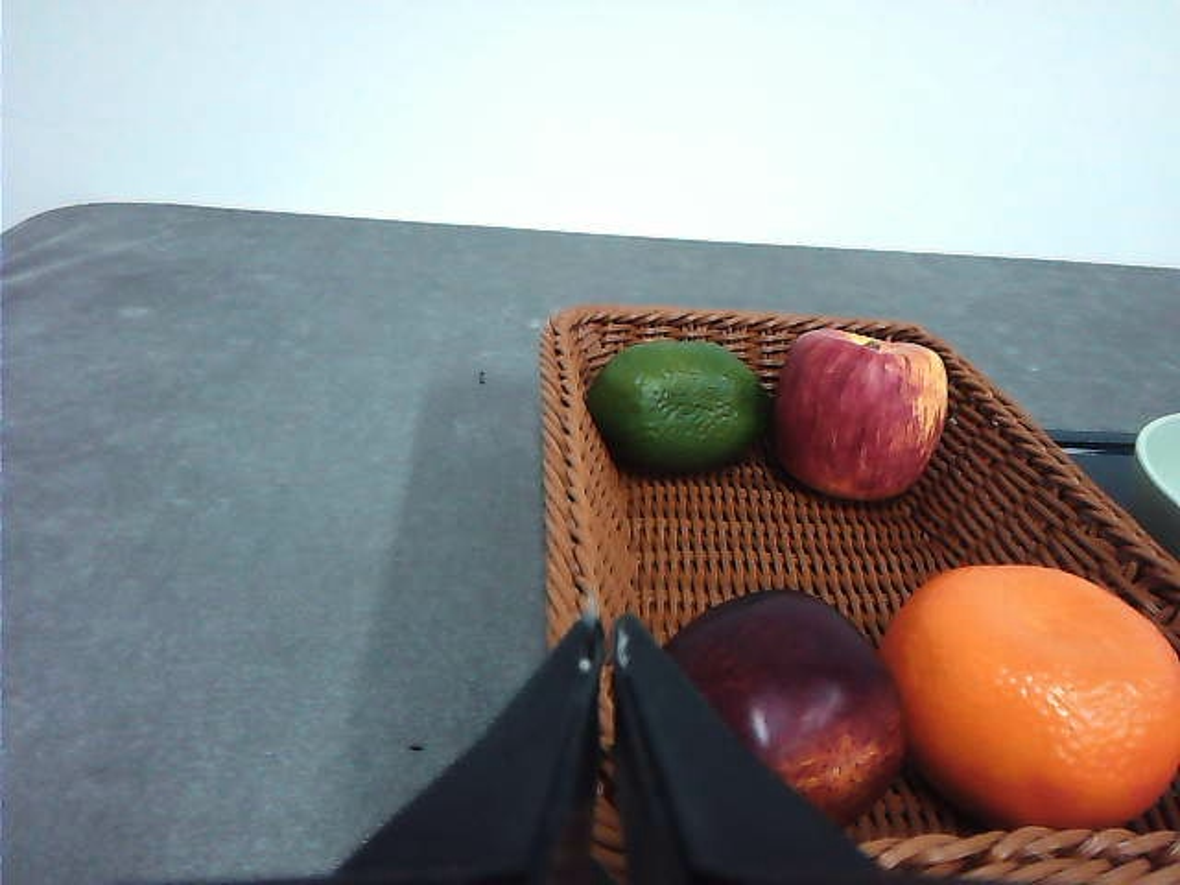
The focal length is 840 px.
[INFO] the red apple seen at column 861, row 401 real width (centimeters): 6.8
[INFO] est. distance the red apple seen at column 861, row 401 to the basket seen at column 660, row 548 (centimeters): 10.0
